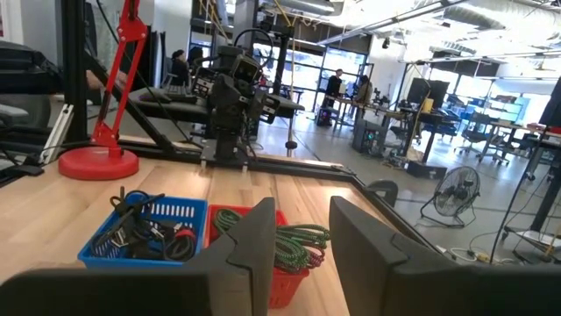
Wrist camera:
Checking pixel (x=337, y=45) against pixel (x=371, y=297), the farther from the camera turns out to be pixel (x=337, y=45).
In camera coordinates, pixel (x=469, y=154) has a depth of 189.2 inches.
The camera is separated from pixel (x=34, y=190) by 18.8 inches.
Comparing pixel (x=181, y=218) and pixel (x=522, y=221), the more distant object is pixel (x=522, y=221).
